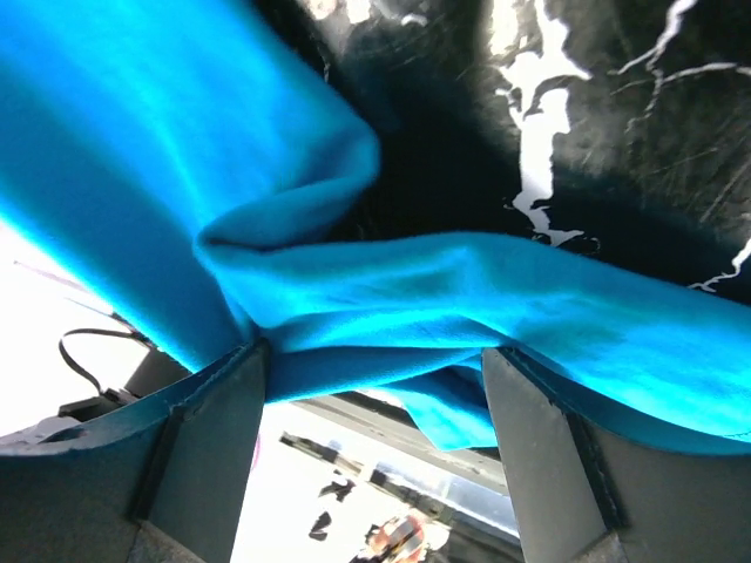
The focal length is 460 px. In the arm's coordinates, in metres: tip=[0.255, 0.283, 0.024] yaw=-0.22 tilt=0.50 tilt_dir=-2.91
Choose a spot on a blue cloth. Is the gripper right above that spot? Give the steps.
Blue cloth: at (181, 163)
Where the gripper would land: (374, 346)
Gap right in the picture: about -0.046 m
Gap up in the picture: about 0.063 m
Picture right, in the arm's axes = (cos(yaw), sin(yaw)) = (cos(-0.22), sin(-0.22)) = (0.976, -0.218)
Picture up, in the arm's axes = (-sin(yaw), cos(yaw)) = (0.218, 0.976)
Move = gap right * picture right + gap up * picture up = -0.046 * (0.976, -0.218) + 0.063 * (0.218, 0.976) = (-0.031, 0.072) m
New position = tip + move = (0.255, 0.283) + (-0.031, 0.072) = (0.224, 0.355) m
Length of the move = sqrt((-0.031)^2 + 0.072^2) = 0.078 m
Lined up (within 0.02 m)? 0.078 >= 0.02, so no
